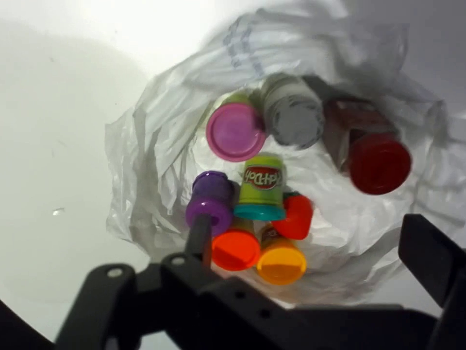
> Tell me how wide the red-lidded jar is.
Around 5.1 cm, I'd say.
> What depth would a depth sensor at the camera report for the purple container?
It's 33.6 cm away.
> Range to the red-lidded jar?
25.1 cm from the camera.
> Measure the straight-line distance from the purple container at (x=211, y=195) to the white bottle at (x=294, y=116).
I'd say 12.0 cm.
